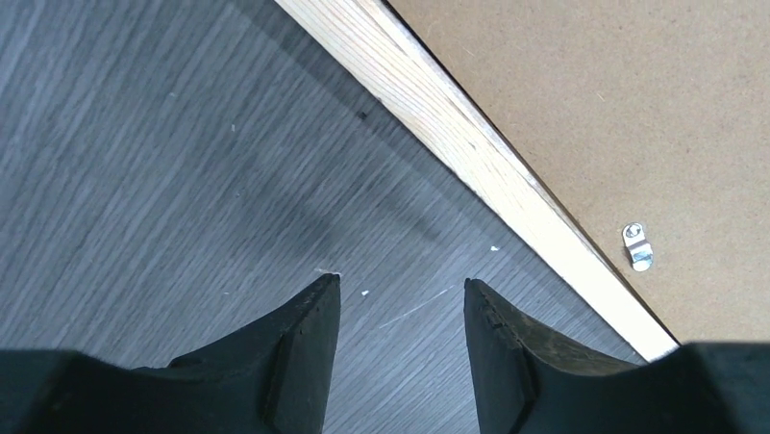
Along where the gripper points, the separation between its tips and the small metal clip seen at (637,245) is 0.020 meters.
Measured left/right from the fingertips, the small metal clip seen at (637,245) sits 0.095 meters to the right.
